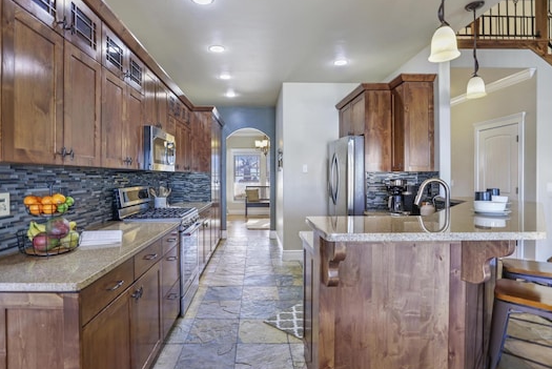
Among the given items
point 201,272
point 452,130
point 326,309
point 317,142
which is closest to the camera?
point 326,309

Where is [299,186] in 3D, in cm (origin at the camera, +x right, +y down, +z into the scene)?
(36, 4, 492)

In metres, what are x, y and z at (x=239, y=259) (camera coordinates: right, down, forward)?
(-0.59, 1.18, 4.87)

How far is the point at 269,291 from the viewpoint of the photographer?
3.53m

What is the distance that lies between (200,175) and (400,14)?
360cm

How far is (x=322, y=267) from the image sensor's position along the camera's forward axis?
59.4 inches

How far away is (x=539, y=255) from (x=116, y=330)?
17.2 ft

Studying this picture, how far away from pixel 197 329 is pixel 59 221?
159cm

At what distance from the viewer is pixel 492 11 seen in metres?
5.64

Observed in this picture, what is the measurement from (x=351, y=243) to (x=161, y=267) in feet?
4.77

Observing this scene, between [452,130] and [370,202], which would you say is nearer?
[370,202]

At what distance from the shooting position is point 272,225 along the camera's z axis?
258 inches

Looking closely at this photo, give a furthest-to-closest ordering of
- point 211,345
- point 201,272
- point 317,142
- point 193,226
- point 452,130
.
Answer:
point 452,130 → point 317,142 → point 201,272 → point 193,226 → point 211,345

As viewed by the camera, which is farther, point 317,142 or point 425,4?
point 317,142

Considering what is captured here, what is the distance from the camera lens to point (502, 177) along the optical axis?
5.09 m

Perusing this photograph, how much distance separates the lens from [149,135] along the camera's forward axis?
2764 millimetres

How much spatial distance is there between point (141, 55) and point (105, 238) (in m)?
1.63

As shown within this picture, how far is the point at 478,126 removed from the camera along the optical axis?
18.4 ft

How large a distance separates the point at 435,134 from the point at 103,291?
3.40 m

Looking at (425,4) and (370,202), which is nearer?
(425,4)

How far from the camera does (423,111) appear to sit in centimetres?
344

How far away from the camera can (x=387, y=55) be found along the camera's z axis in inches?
151

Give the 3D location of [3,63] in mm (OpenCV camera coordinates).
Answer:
(-1045, -463, 1155)
